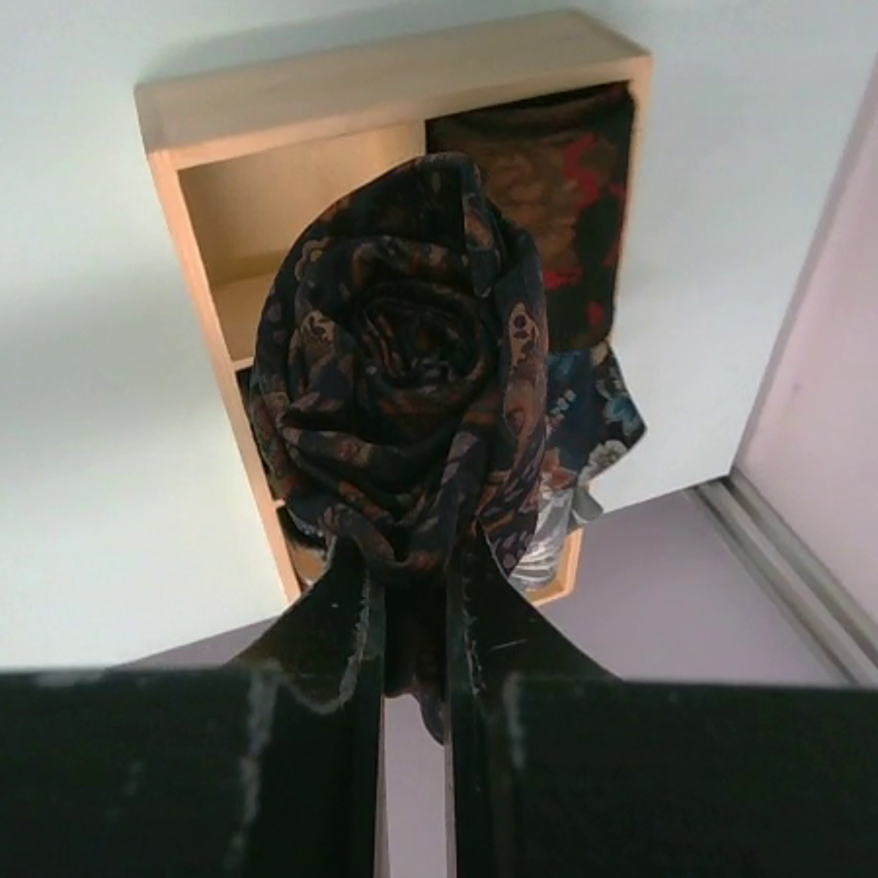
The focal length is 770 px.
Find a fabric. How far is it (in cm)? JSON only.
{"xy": [399, 389], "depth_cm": 12.6}
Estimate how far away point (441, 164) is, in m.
0.139
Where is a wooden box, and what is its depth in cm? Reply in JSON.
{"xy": [254, 149], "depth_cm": 21.8}
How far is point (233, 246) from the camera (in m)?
0.287
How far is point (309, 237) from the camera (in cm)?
14.1
